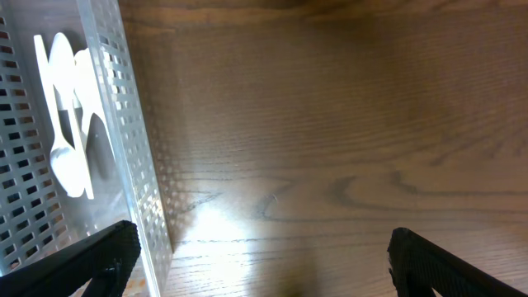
In the left-right direction, how far is the white perforated container located at column 48, row 219 from the fingers? Reply in plain English. Answer: About 22.0cm to the left, I think.
fingertips to the white plastic spoon located at column 63, row 155 under 20cm? True or false? Answer: false
Report the distance the white perforated container located at column 48, row 219 lies ahead of the fingertips along the gripper's heading. Reply in plain English. Answer: 14.4cm ahead.
